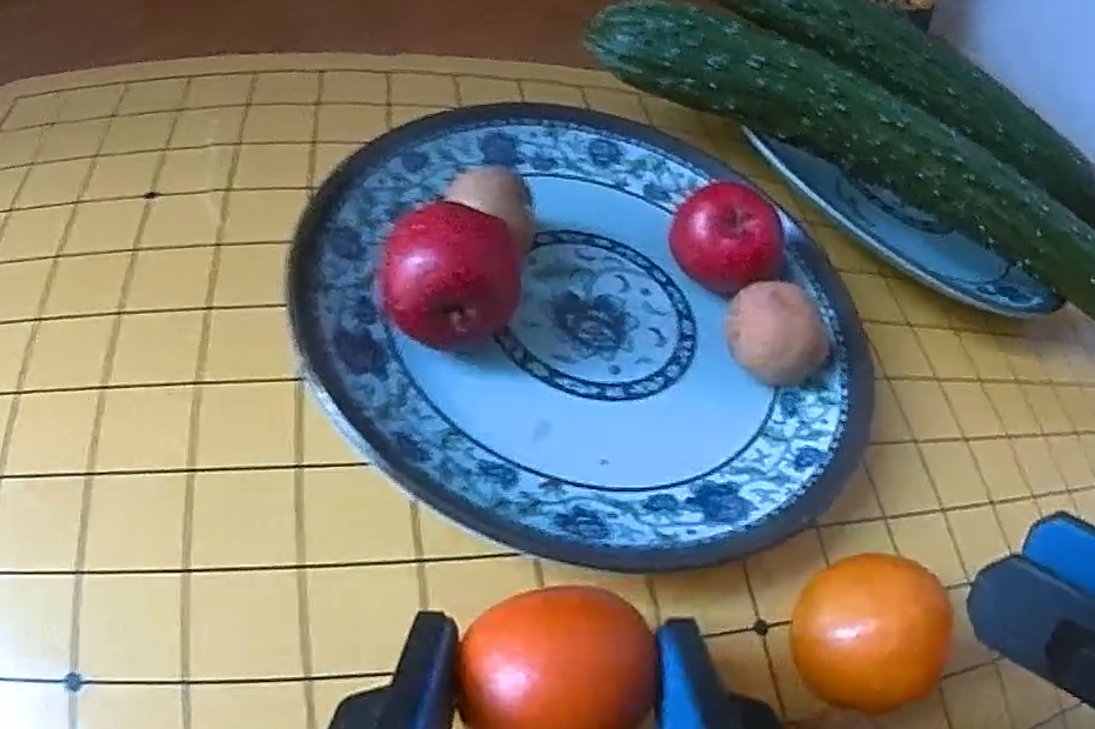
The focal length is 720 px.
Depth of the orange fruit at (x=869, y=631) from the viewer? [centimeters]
approximately 12.4 centimeters
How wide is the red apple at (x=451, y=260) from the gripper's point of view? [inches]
approximately 1.2 inches
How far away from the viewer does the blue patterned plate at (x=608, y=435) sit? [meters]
approximately 0.162 meters
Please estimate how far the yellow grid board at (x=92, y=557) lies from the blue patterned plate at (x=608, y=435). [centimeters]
approximately 11.5 centimeters
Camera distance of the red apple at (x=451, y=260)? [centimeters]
approximately 14.1 centimeters
